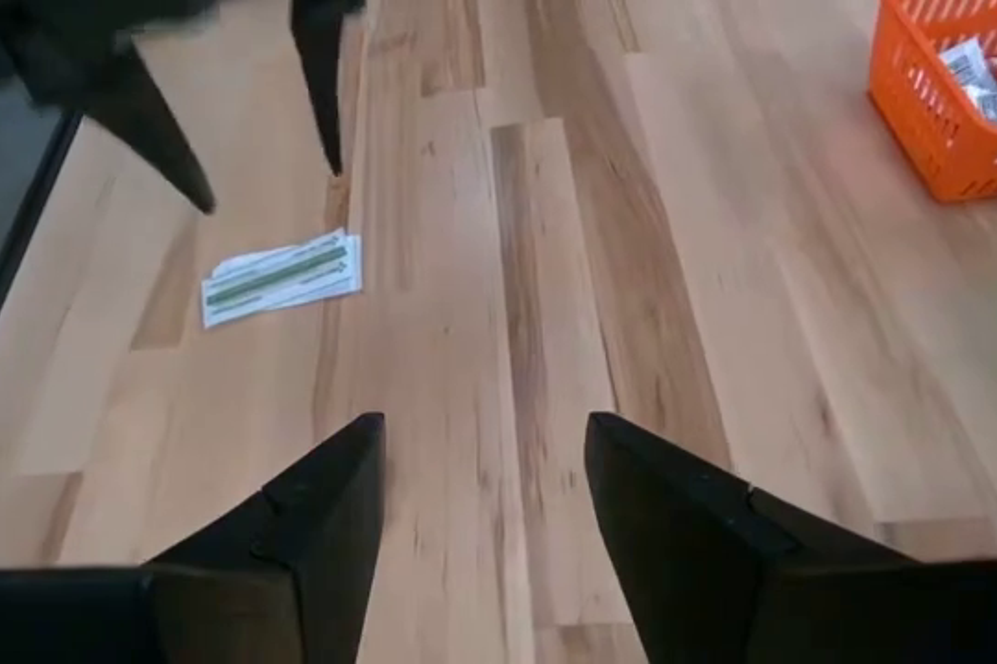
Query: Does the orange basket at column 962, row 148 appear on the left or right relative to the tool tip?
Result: right
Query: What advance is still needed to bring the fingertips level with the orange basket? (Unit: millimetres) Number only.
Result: 170
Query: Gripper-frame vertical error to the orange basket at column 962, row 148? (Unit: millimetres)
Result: up: 40
